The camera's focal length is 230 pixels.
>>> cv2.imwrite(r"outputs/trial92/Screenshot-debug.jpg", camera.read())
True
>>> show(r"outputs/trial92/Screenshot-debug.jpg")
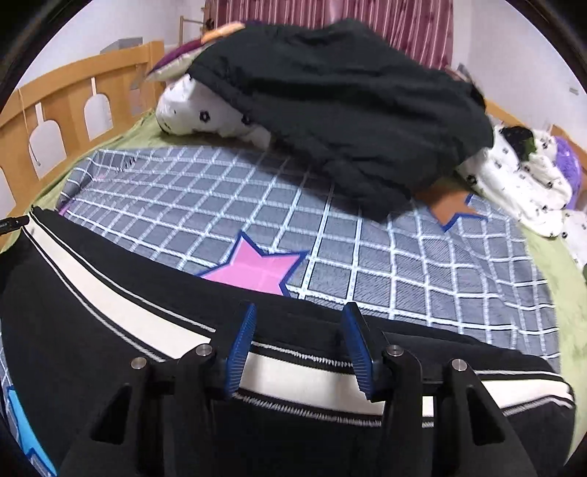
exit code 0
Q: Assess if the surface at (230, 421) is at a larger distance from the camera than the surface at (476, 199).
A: No.
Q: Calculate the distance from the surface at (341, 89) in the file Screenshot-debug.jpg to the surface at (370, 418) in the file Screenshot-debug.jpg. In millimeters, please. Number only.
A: 347
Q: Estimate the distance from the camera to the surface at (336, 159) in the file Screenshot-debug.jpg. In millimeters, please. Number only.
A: 252
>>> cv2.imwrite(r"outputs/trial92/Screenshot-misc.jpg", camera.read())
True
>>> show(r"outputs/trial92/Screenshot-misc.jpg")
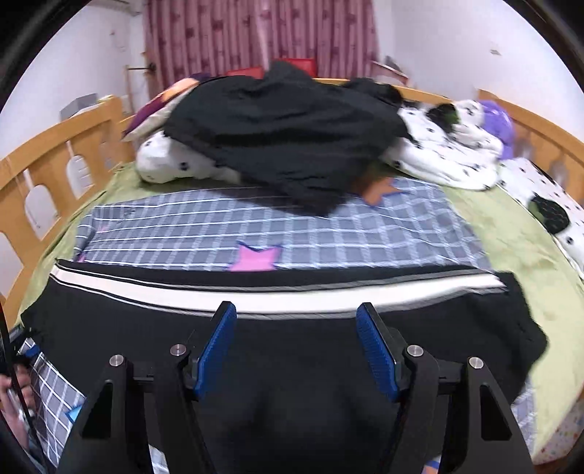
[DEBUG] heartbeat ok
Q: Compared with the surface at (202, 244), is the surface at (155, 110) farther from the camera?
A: Yes.
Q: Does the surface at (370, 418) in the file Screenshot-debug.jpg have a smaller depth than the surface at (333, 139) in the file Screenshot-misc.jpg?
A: Yes.
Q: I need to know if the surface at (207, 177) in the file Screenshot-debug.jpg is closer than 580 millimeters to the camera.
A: Yes.
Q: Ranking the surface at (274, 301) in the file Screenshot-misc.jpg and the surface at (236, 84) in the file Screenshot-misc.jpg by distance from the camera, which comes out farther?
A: surface at (236, 84) in the file Screenshot-misc.jpg
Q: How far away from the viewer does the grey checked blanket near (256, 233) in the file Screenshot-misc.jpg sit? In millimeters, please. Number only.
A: 397
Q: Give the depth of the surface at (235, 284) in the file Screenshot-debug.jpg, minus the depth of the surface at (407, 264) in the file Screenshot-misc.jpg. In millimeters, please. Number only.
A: -127
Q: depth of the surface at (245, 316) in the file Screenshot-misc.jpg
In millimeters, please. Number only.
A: 265
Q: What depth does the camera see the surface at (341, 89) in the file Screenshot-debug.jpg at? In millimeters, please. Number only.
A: 240
